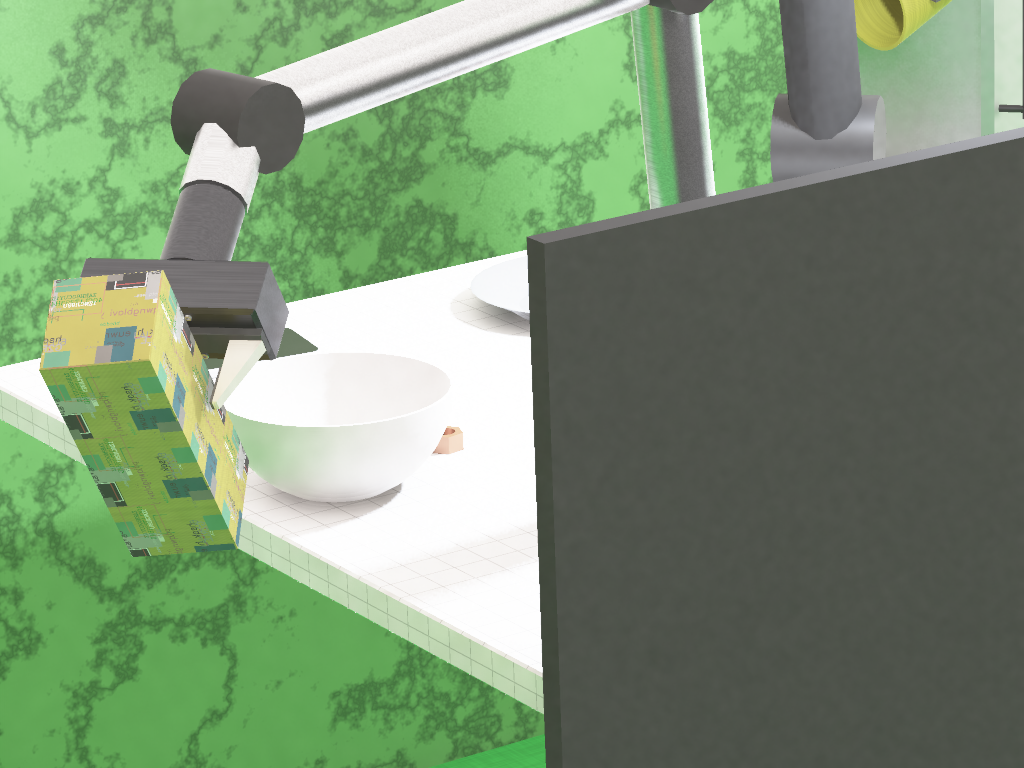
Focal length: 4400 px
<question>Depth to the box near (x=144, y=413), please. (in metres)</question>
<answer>2.74 meters</answer>
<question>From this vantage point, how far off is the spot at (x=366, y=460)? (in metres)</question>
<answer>3.17 meters</answer>
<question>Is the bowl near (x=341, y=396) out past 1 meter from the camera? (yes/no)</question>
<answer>yes</answer>
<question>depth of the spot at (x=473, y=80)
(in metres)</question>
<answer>4.13 meters</answer>
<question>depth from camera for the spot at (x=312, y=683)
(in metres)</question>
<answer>4.19 meters</answer>
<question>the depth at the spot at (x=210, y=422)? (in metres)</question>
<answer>2.82 meters</answer>
